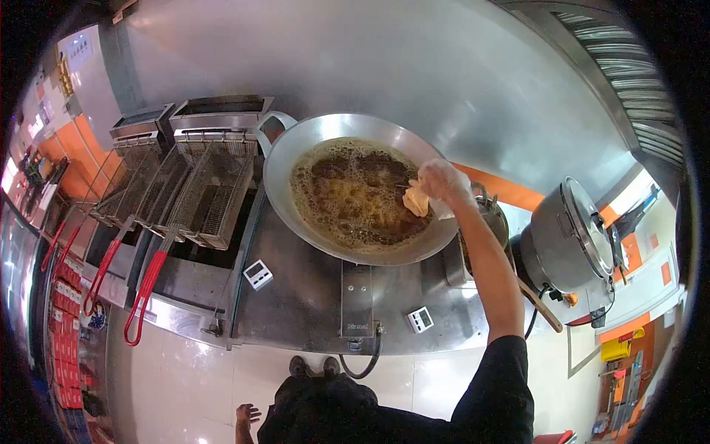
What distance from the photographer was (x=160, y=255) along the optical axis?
346 mm

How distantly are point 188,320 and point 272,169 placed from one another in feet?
1.65

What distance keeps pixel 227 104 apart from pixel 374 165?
0.55 m

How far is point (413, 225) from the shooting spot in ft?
1.83

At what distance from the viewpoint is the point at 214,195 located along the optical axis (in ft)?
2.11

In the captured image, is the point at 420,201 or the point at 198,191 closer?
the point at 420,201

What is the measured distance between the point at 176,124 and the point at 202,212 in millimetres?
359

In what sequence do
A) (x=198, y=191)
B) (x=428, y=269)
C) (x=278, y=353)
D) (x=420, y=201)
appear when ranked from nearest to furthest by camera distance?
(x=420, y=201)
(x=198, y=191)
(x=428, y=269)
(x=278, y=353)

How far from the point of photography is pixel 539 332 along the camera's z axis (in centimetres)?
62.9

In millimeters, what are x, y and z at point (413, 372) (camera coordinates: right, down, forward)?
(452, 946, 1273)

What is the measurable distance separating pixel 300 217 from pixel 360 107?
0.61 metres

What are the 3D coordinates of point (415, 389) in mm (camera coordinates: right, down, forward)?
(461, 1061, 1216)

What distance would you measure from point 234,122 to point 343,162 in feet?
1.27

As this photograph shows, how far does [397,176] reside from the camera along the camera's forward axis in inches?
24.96

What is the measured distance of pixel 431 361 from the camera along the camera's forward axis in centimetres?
126.1

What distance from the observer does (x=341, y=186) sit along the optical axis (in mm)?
583

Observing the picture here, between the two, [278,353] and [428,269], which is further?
[278,353]

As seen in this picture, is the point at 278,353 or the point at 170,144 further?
the point at 278,353

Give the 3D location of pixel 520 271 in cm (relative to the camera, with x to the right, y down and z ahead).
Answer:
(78.5, 18.0, 79.0)

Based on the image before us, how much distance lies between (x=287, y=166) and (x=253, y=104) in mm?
314

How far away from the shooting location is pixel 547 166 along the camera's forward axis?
0.84 m

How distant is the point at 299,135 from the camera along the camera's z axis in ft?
1.93

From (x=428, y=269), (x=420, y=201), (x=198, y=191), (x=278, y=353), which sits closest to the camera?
(x=420, y=201)
